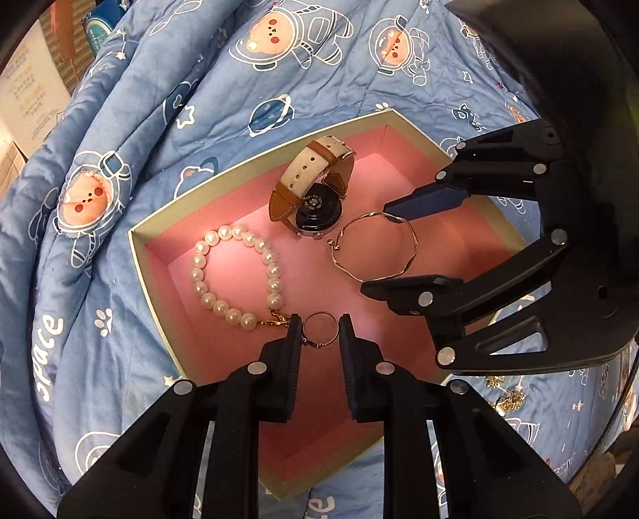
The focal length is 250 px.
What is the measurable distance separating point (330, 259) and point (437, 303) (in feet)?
0.26

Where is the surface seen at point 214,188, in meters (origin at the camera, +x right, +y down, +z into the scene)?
(-0.057, -0.038, 0.122)

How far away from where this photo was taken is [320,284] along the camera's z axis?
0.15 meters

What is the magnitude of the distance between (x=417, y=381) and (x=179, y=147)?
22.7 centimetres

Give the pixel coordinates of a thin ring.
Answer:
(320, 329)

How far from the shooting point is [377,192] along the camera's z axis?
0.595ft

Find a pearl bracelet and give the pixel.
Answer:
[236,275]

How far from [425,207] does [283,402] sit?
129 mm

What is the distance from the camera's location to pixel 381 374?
74 millimetres

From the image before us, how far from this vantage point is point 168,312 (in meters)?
0.10

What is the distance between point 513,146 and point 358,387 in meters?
0.14

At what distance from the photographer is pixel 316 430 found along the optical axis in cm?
11.5

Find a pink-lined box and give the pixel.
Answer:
[256,167]

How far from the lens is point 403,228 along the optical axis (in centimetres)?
17.1

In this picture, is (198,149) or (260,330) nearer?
(260,330)

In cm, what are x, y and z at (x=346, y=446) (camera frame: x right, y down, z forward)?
(1.2, 8.4, 8.5)

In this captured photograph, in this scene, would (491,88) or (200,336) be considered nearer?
(200,336)

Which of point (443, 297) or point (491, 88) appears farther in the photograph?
point (491, 88)

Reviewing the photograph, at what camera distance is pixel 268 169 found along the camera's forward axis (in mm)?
139

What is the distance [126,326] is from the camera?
11.8 cm
